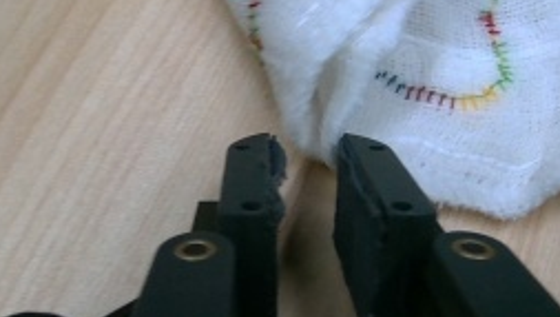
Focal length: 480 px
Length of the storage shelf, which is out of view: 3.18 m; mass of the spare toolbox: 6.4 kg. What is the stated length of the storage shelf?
The stated length of the storage shelf is 3.18 m.

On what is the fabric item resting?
The fabric item is resting on a light surface with a wood-grain pattern.

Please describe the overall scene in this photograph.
Two black gripper fingers extend from the bottom of the view towards a white cloth with multicoloured stitching. The cloth lies loosely folded on a light surface with a wood-grain pattern.

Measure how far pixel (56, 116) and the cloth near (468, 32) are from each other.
Approximately 109 mm.

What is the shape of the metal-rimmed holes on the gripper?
Round, appearing slightly oval.

